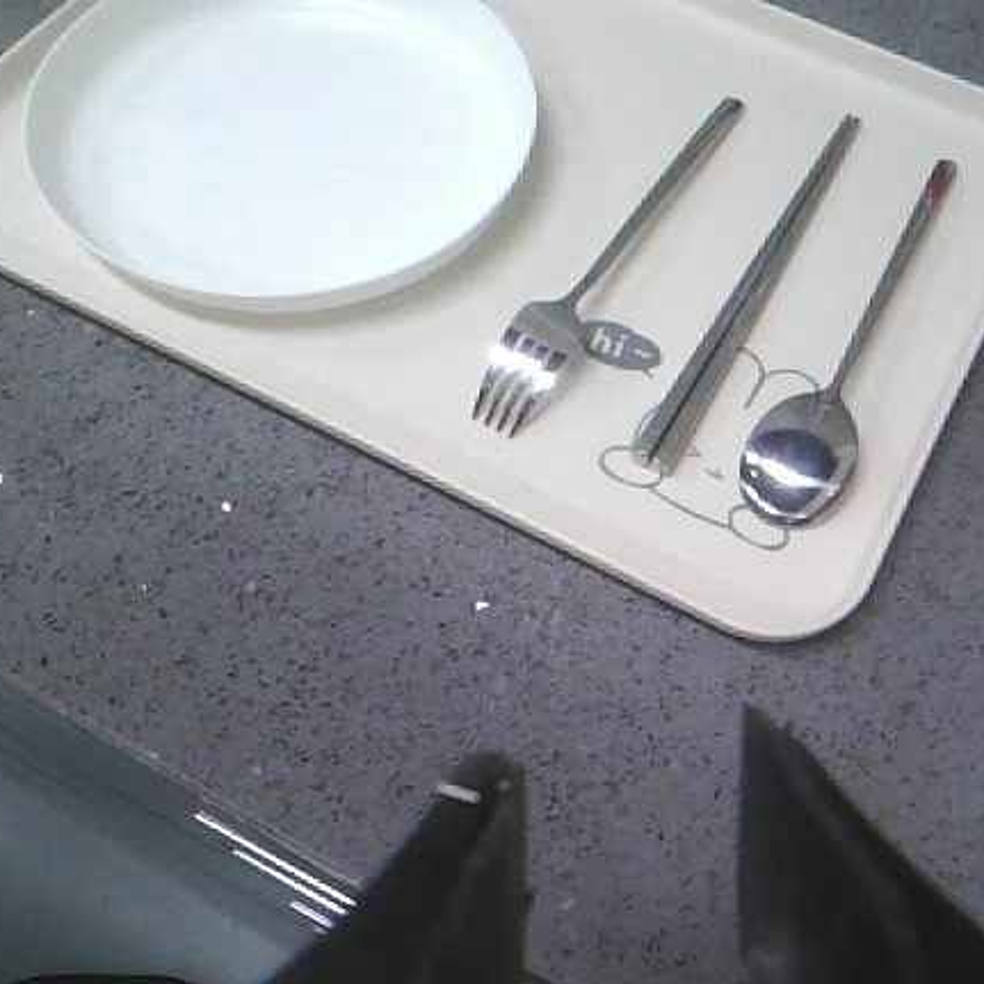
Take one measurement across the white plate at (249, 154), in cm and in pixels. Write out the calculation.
Physical size ≈ 17.6 cm
Edge pixels: (28, 155), (526, 155)
Size in pixels = 526 - 28 = 498 px
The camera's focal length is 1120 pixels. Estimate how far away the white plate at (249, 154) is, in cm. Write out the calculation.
Distance from the camera = focal length * physical size / size in pixels = 1120 * 17.6 / 498 = 39.6 cm
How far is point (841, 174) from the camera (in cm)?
44.4
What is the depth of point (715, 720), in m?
0.333
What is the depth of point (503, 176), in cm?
42.0
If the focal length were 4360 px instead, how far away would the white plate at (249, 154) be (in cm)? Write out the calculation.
Distance from the camera = focal length * physical size / size in pixels = 4360 * 17.6 / 498 = 154.1 cm
